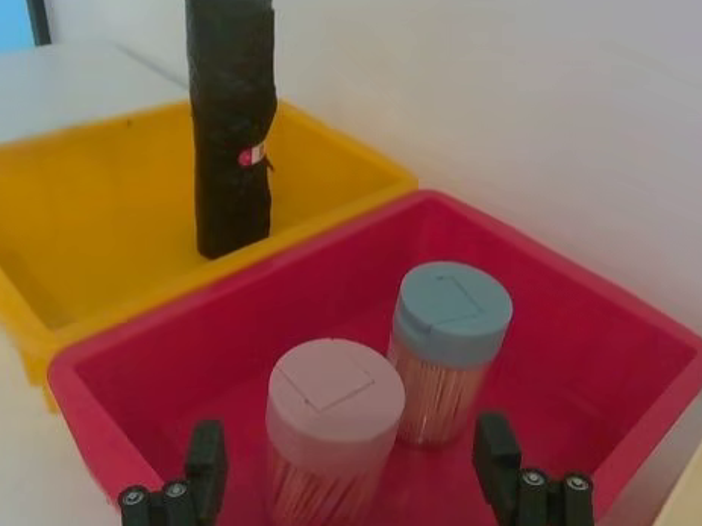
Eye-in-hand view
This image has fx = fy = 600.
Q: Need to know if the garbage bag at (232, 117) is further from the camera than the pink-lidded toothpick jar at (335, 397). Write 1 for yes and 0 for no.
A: 1
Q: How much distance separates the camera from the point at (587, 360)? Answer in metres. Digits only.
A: 0.308
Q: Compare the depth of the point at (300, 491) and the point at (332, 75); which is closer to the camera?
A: point at (300, 491)
